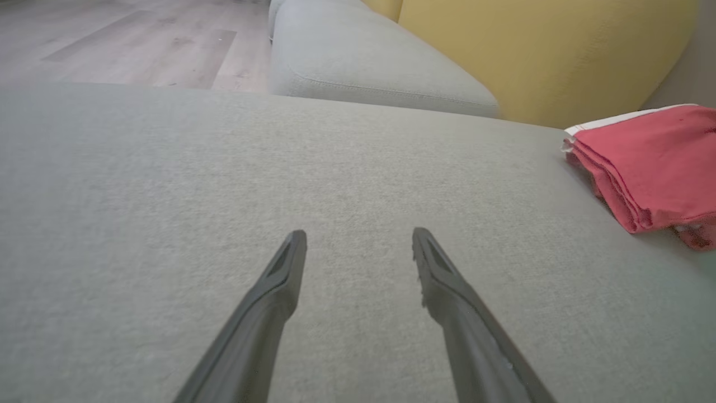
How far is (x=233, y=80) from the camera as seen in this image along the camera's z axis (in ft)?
4.187

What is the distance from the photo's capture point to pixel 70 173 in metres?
0.182

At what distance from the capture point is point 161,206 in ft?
0.576

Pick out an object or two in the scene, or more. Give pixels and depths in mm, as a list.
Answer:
- wooden floor (129, 39): 1445 mm
- yellow cushion (548, 51): 623 mm

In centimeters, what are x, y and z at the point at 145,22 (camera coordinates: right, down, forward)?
(-140.7, -126.7, 172.2)

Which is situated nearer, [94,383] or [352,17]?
[94,383]

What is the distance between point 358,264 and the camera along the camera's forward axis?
0.567 feet

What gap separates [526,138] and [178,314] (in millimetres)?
452

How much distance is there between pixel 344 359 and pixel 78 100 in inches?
13.86

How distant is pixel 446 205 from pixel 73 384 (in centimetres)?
24.3

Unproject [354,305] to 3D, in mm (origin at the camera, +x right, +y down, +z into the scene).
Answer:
(-2, 52, 154)

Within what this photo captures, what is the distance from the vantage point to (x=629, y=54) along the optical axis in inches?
21.88

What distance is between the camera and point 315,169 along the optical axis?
0.758 ft

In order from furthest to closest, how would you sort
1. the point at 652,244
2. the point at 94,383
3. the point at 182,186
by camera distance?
the point at 652,244 > the point at 182,186 > the point at 94,383

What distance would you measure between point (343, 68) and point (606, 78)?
1.946ft

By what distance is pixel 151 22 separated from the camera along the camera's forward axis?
1.746 metres

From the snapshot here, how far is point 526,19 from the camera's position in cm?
68.1

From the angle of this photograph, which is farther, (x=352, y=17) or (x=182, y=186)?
(x=352, y=17)
